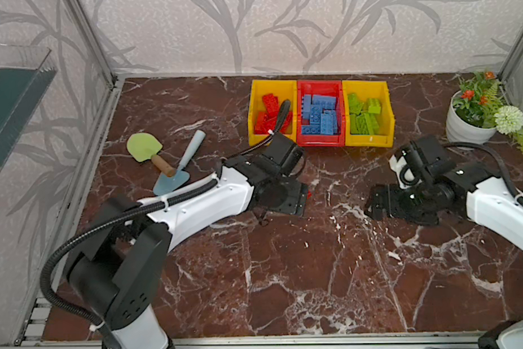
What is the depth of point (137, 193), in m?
0.985
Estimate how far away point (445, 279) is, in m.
0.861
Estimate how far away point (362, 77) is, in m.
1.233
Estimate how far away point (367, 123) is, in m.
1.071
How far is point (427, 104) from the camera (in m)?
1.167
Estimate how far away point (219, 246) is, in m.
0.907
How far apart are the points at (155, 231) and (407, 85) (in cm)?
92.1
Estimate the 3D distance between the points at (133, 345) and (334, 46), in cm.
87.7
